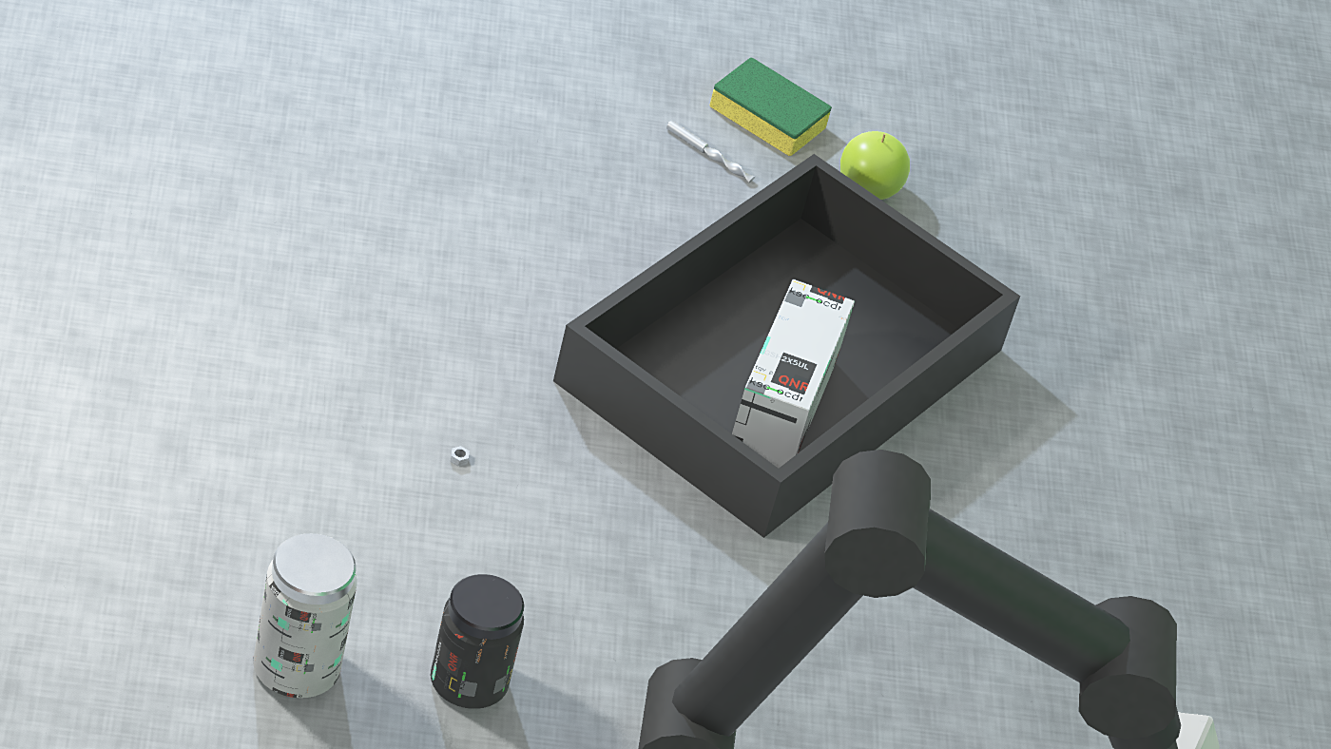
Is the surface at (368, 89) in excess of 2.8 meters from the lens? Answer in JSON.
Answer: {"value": true}
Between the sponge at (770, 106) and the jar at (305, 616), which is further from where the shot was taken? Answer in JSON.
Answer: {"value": "sponge"}
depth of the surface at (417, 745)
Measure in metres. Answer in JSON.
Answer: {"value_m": 3.05}
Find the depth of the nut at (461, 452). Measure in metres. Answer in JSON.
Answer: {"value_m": 3.30}
